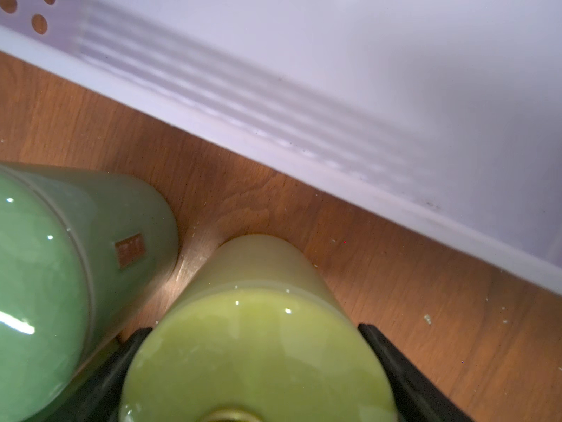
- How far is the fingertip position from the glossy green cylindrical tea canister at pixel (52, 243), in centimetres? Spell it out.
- Eight centimetres.
